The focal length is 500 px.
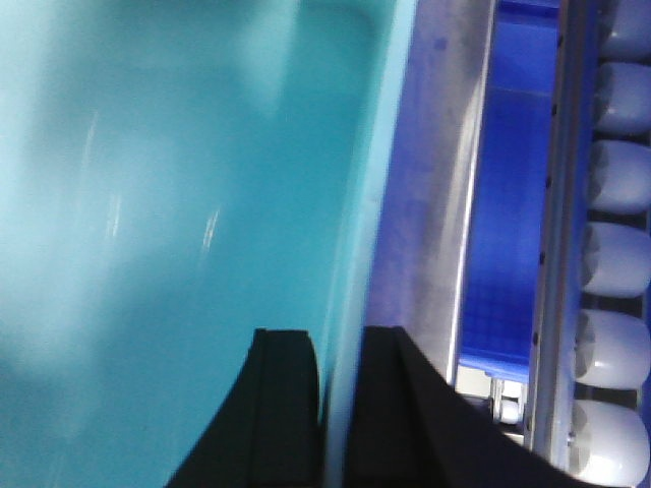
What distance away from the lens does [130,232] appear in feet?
0.661

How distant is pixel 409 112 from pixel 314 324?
0.107 m

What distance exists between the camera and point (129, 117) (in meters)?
0.208

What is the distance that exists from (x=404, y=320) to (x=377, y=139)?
11.3cm

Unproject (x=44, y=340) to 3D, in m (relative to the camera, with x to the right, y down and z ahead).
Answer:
(-0.109, 0.044, 0.197)

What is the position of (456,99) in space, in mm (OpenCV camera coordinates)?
(60, -58, 230)

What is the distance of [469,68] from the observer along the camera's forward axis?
0.230 meters

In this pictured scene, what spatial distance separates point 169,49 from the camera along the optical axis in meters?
0.214

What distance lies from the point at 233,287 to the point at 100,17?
12.7cm

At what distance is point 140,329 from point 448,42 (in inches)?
7.25

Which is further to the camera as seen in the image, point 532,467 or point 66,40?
point 66,40

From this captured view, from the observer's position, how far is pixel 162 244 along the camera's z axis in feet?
0.661

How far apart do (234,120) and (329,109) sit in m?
0.040

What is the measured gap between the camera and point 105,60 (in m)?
0.212

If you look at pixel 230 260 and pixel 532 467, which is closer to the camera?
pixel 532 467

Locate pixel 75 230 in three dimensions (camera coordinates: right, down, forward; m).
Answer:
(-0.099, 0.001, 0.202)

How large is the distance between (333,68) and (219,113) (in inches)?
2.06

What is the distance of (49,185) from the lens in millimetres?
203

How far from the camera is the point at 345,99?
216 mm

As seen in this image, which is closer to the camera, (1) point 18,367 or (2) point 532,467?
(2) point 532,467

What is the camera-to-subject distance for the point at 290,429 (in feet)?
0.260
